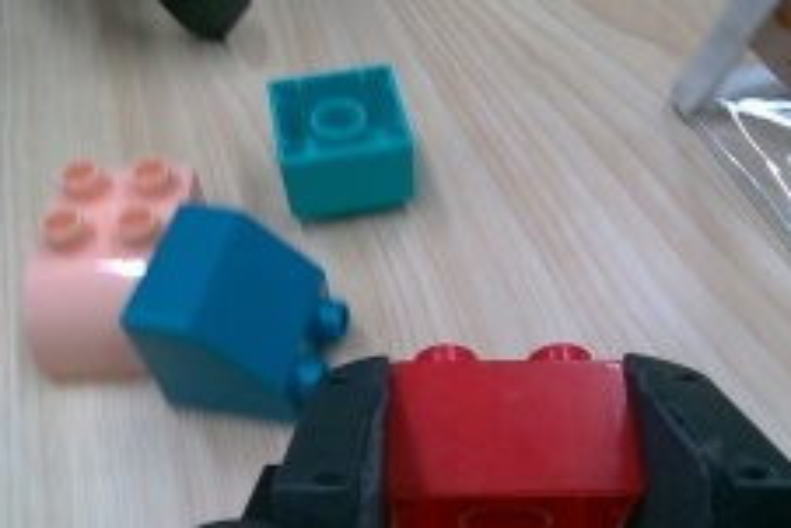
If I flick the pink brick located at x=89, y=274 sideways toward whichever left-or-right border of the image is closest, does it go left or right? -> Left
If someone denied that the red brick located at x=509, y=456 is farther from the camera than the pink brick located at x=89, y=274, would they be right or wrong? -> Right
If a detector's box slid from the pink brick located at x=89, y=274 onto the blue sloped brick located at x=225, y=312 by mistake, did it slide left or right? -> Right
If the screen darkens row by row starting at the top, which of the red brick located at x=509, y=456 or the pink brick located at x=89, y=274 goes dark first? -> The pink brick
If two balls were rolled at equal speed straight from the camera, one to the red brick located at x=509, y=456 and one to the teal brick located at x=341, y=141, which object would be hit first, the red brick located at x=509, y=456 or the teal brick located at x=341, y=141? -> The red brick
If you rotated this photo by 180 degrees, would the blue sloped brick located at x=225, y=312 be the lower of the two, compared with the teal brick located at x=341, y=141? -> No
